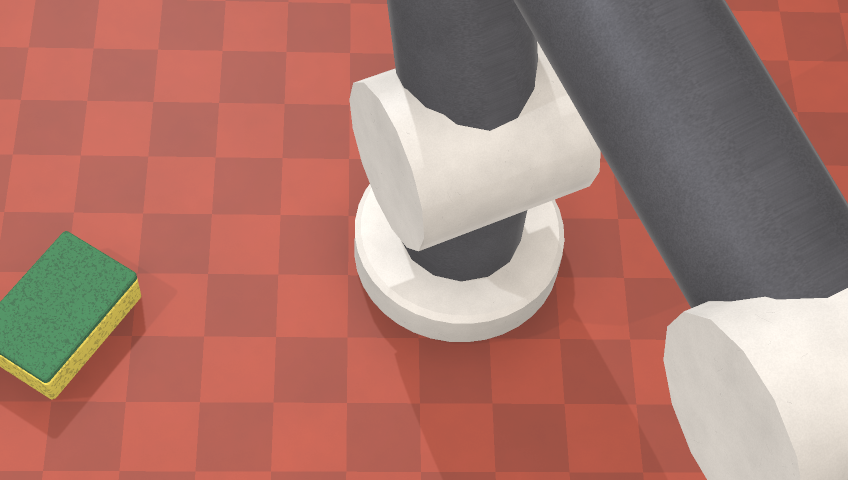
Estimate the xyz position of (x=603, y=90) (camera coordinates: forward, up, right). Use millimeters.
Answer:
(660, 67, 80)

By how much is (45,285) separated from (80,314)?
0.107 ft

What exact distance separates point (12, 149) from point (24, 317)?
158mm

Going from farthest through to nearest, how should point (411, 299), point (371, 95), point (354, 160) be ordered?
1. point (354, 160)
2. point (411, 299)
3. point (371, 95)

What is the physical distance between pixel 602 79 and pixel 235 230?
43.4 cm

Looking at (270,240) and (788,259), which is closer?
(788,259)

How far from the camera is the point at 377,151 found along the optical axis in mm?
898

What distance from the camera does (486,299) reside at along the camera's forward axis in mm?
974

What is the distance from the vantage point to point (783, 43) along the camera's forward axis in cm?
114.1

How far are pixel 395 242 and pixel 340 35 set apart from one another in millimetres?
209

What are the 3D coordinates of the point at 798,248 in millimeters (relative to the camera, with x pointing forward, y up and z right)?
(629, -4, 159)

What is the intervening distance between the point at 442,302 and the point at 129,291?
0.678 ft

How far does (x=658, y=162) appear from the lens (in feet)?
2.132

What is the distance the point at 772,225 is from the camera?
63.2cm

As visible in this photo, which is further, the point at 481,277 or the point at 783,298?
the point at 481,277

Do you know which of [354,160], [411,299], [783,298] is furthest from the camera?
[354,160]

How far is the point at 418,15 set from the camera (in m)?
0.808

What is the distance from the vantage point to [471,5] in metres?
0.797

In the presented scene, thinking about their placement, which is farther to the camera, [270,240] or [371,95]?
[270,240]

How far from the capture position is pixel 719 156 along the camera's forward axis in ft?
2.095

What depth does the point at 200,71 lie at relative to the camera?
3.607ft

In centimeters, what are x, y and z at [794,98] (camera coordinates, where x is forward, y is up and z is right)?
(111.5, 10.7, 27.9)

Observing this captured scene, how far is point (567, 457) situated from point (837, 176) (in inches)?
12.05
